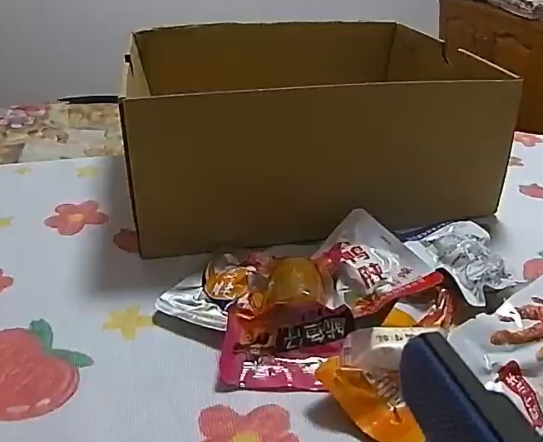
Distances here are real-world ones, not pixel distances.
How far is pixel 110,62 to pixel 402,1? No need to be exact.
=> Best guess: 1397 mm.
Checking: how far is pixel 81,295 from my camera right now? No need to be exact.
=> Its depth is about 324 mm.
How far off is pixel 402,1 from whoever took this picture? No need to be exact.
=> It's about 2223 mm away.
